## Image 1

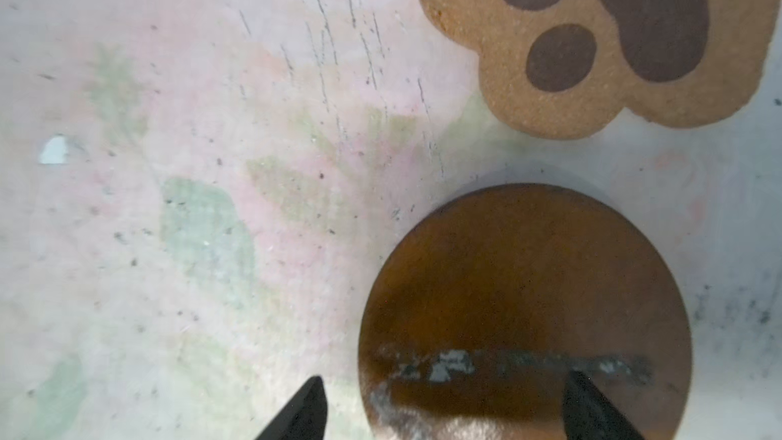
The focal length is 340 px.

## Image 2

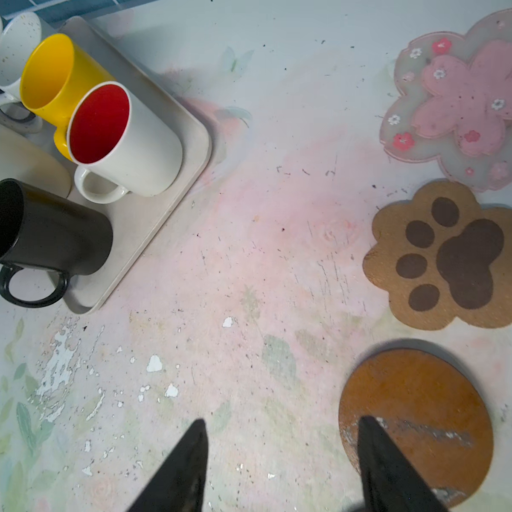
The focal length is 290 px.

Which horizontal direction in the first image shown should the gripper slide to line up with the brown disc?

right

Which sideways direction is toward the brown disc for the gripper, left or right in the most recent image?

right

